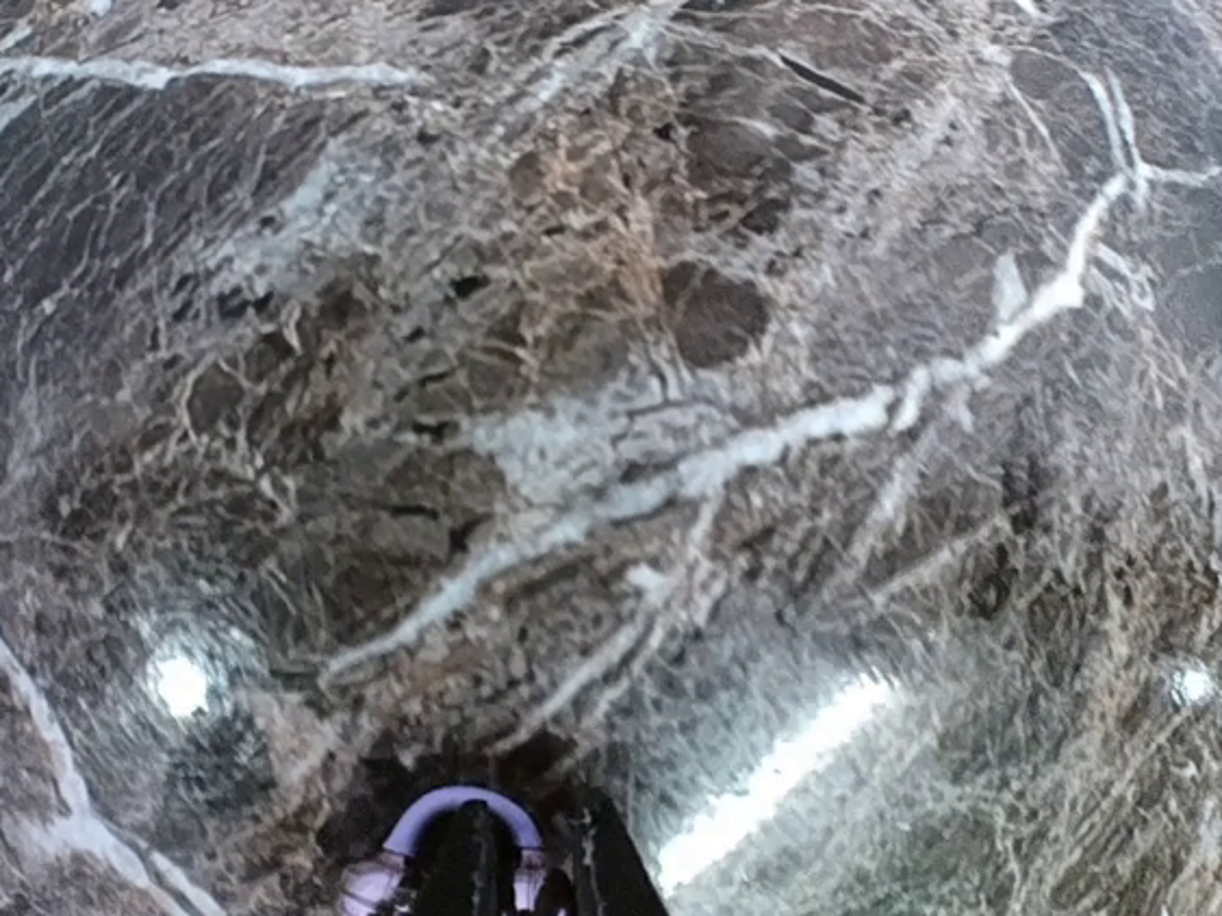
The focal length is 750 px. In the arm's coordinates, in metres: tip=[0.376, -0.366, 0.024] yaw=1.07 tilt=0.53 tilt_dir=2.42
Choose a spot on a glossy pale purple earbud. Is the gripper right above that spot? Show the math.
Glossy pale purple earbud: at (376, 901)
Going straight down, the gripper lands at: (533, 813)
Gap right in the image ≈ -0.023 m
Gap up in the image ≈ -0.012 m
Image right, in the arm's axes = (cos(yaw), sin(yaw)) = (cos(1.07), sin(1.07)) = (0.480, 0.877)
Image up, in the arm's axes = (-sin(yaw), cos(yaw)) = (-0.877, 0.480)
Move = gap right · image right + gap up · image up = -0.023 · (0.480, 0.877) + (-0.012) · (-0.877, 0.480) = (-0.001, -0.026) m
New position = tip + move = (0.376, -0.366) + (-0.001, -0.026) = (0.375, -0.392) m
Distance to move = √((-0.001)² + (-0.026)²) = 0.026 m
Lined up (within 0.02 m)? 0.026 ≥ 0.02, so no
